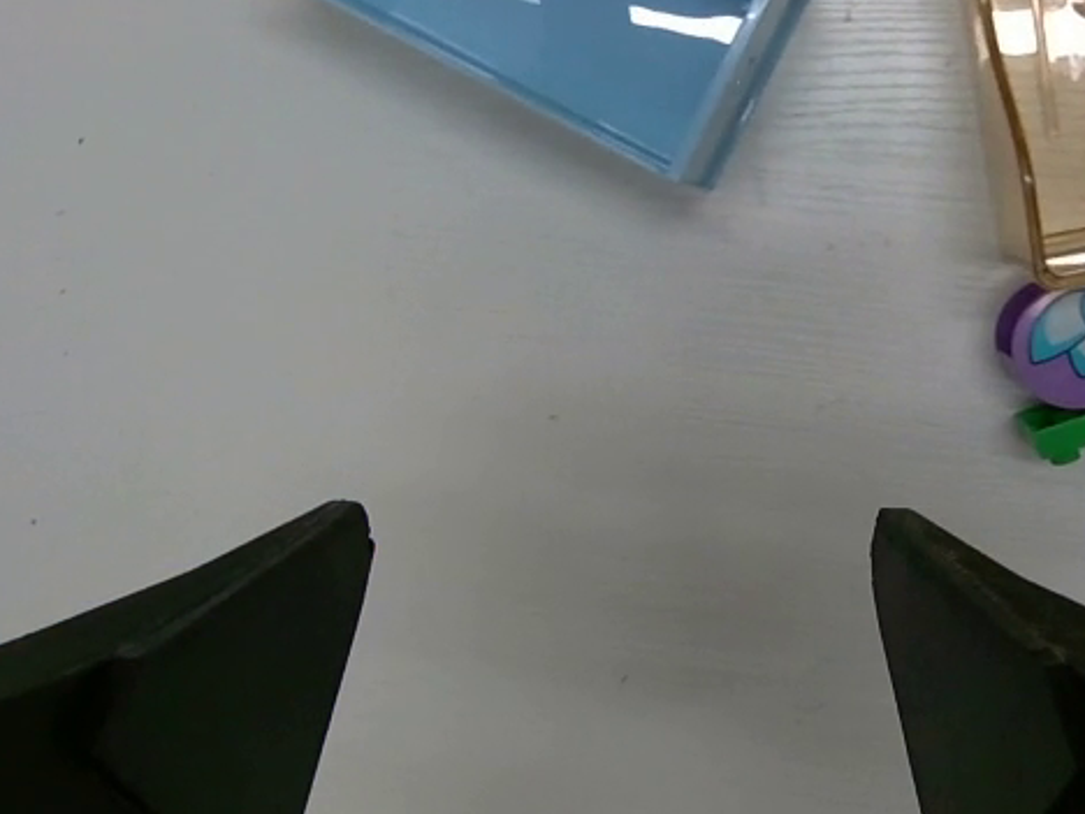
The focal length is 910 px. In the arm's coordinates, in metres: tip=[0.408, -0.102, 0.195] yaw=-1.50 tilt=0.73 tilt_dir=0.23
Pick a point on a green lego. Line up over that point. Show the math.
Green lego: at (1060, 432)
Spot straight below the gripper: (713, 387)
Error right in the picture: about 0.110 m
Error up in the picture: about -0.009 m
Picture right, in the arm's axes = (cos(yaw), sin(yaw)) = (cos(-1.50), sin(-1.50)) = (0.071, -0.997)
Picture up, in the arm's axes = (-sin(yaw), cos(yaw)) = (0.997, 0.071)
Move = error right * picture right + error up * picture up = 0.110 * (0.071, -0.997) + (-0.009) * (0.997, 0.071) = (-0.001, -0.110) m
Target = tip + move = (0.408, -0.102) + (-0.001, -0.110) = (0.407, -0.212) m
Length of the move = sqrt((-0.001)^2 + (-0.110)^2) = 0.110 m
Lined up to begin with (within 0.02 m)? 0.110 >= 0.02, so no
